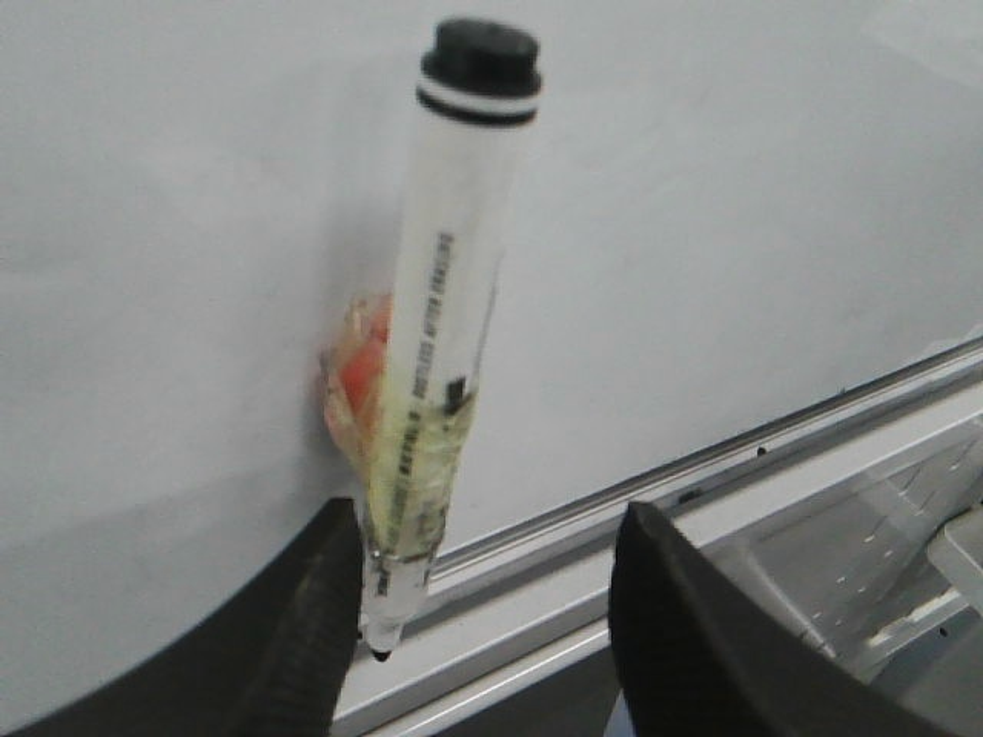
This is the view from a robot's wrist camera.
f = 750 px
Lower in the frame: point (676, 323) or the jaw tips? the jaw tips
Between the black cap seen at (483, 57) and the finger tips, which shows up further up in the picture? the black cap seen at (483, 57)
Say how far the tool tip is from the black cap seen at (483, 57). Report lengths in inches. 2.8
